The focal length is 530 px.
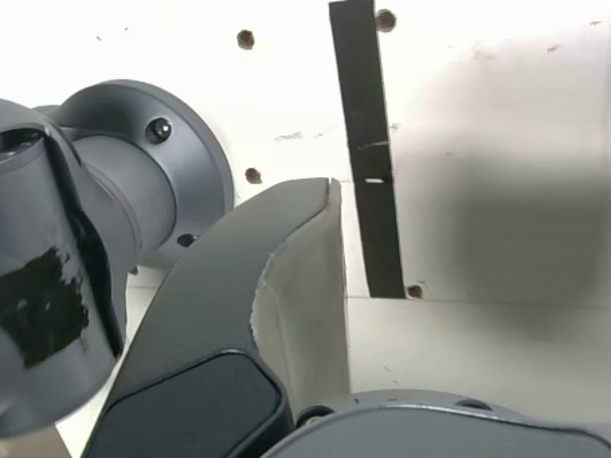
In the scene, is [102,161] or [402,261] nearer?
[102,161]

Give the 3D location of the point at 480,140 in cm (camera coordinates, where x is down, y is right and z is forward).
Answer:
(-3.9, 7.7, 22.8)

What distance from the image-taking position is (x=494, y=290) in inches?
10.24

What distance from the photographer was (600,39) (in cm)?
19.5

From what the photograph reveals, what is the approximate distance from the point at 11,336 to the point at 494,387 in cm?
23.9

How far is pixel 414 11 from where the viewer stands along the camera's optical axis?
212 mm

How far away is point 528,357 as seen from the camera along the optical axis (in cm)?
27.3

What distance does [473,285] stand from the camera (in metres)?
0.26

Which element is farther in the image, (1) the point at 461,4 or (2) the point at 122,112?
(2) the point at 122,112

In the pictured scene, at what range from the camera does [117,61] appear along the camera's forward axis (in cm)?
26.4

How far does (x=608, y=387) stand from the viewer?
0.27 meters

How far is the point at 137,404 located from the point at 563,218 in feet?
0.71

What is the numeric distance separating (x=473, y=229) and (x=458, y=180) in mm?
26

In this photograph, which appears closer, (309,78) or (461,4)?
(461,4)

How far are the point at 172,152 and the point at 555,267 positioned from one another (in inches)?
7.60

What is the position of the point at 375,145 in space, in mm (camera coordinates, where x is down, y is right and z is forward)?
(-39, 33, 244)

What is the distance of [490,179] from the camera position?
0.768 ft

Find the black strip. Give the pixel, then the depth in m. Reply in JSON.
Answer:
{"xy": [369, 153], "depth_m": 0.247}
